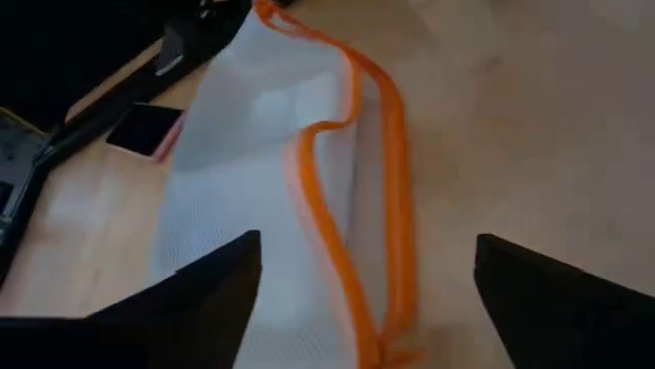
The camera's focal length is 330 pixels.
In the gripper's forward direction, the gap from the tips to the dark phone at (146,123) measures 35.3 cm.
